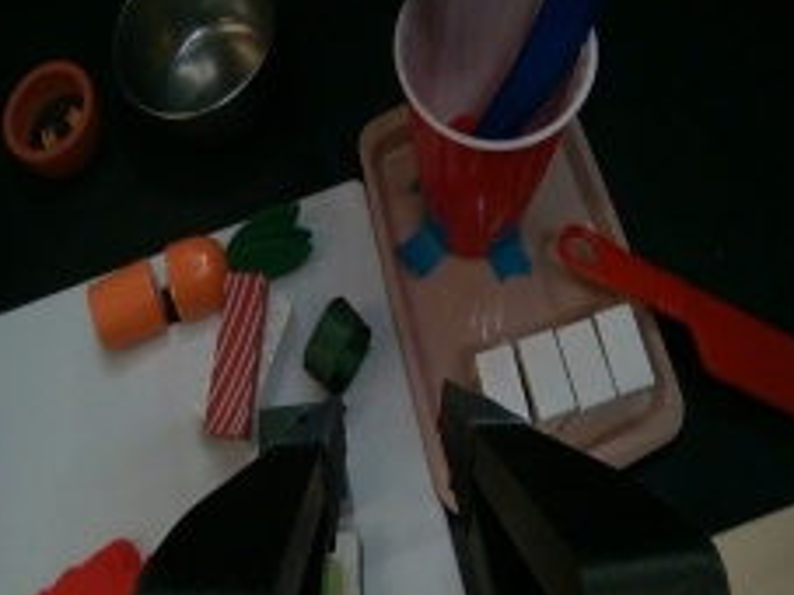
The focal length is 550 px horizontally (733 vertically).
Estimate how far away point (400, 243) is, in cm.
35.5
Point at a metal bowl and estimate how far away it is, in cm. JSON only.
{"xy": [197, 26], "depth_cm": 40.7}
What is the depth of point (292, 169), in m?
0.382
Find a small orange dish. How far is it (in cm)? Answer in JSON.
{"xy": [61, 117], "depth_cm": 39.8}
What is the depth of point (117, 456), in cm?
32.8
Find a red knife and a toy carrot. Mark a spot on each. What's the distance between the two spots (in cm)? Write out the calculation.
Red knife: pixel (666, 299), depth ~ 31.5 cm
Toy carrot: pixel (176, 292), depth ~ 32.9 cm
Gap in the image plane ~ 28.7 cm
Depth gap = 32.9 - 31.5 = 1.4 cm
Straight-line distance = sqrt(gap in the image plane**2 + depth gap**2) = sqrt(28.7**2 + 1.4**2) = 28.7 cm
